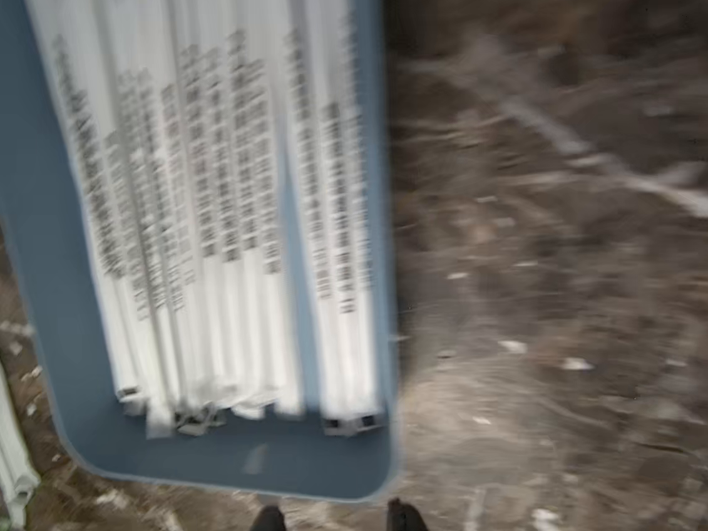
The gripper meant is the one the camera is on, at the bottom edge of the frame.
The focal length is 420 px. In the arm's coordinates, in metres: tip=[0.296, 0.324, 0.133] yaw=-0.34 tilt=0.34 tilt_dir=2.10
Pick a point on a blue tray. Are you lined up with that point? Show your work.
Blue tray: pixel (272, 455)
Where the gripper would land: (399, 325)
Gap right in the image ≈ -0.061 m
Gap up in the image ≈ -0.067 m
Image right, in the arm's axes = (cos(yaw), sin(yaw)) = (cos(-0.34), sin(-0.34)) = (0.943, -0.333)
Image up, in the arm's axes = (-sin(yaw), cos(yaw)) = (0.333, 0.943)
Move = gap right × image right + gap up × image up = -0.061 × (0.943, -0.333) + (-0.067) × (0.333, 0.943) = (-0.080, -0.043) m
Target = tip + move = (0.296, 0.324) + (-0.080, -0.043) = (0.216, 0.281) m
Distance to move = √((-0.080)² + (-0.043)²) = 0.091 m
Lined up (within 0.02 m)? 0.091 ≥ 0.02, so no
